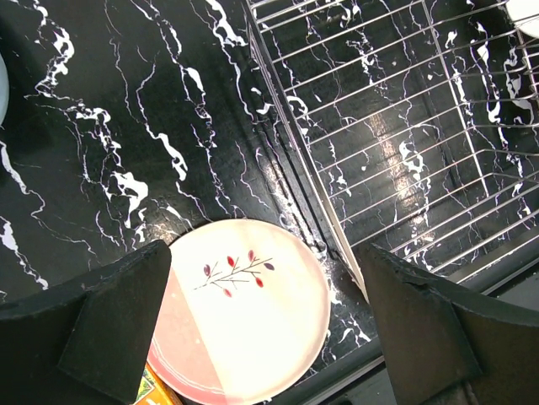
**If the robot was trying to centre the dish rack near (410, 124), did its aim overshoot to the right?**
No.

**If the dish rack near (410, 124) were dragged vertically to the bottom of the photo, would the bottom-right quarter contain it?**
Yes.

